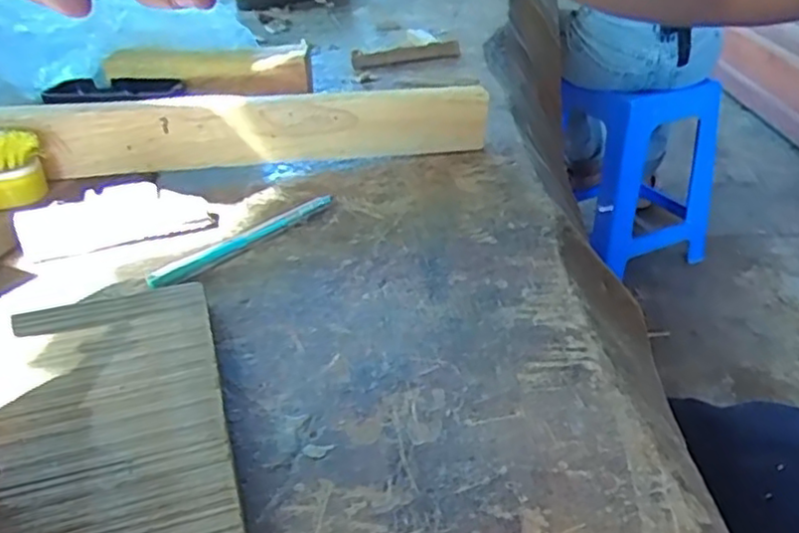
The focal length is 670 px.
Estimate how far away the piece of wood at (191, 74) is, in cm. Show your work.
Endpoints: (101, 76), (311, 68)
Real size ≈ 18.9 cm
Size in pixels = √((311 - 101)² + (76 - 68)²) = 210 px
Distance = focal length × real size / size in pixels = 670 × 18.9 / 210 = 60.3 cm
